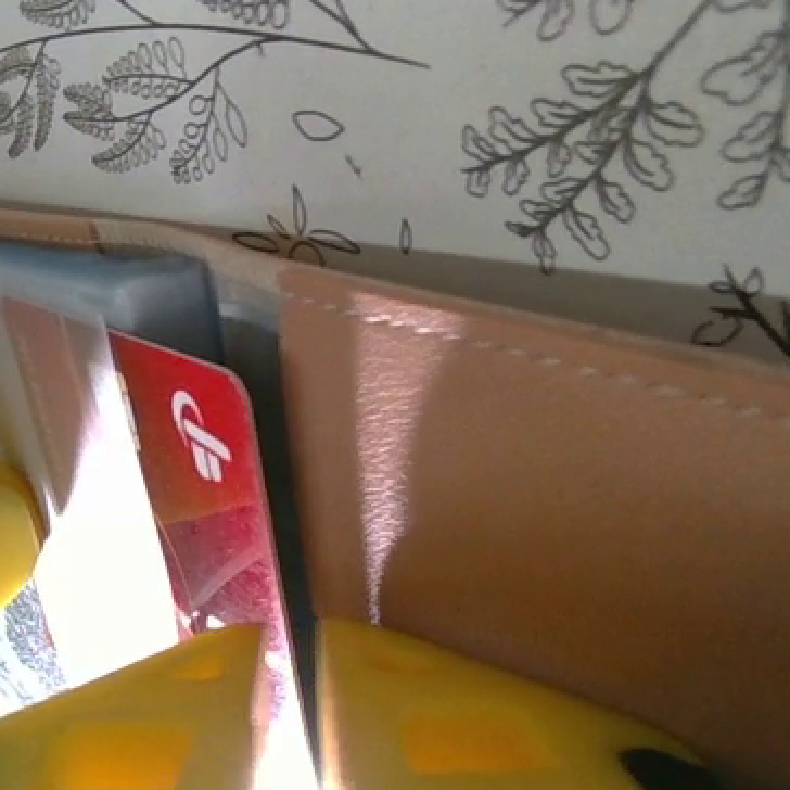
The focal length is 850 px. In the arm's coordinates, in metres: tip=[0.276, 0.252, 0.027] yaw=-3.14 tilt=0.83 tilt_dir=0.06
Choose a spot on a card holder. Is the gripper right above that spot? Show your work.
Card holder: pixel (708, 543)
Spot straight below the gripper: (312, 647)
Offset right in the picture: about 0.034 m
Offset up in the picture: about 0.033 m
Picture right, in the arm's axes = (cos(yaw), sin(yaw)) = (cos(-3.14), sin(-3.14)) = (-1.000, -0.002)
Picture up, in the arm's axes = (-sin(yaw), cos(yaw)) = (0.002, -1.000)
Move = offset right * picture right + offset up * picture up = 0.034 * (-1.000, -0.002) + 0.033 * (0.002, -1.000) = (-0.034, -0.033) m
Goal = tip + move = (0.276, 0.252) + (-0.034, -0.033) = (0.242, 0.219) m
Length of the move = sqrt((-0.034)^2 + (-0.033)^2) = 0.047 m
Lined up (within 0.02 m)? 0.047 >= 0.02, so no
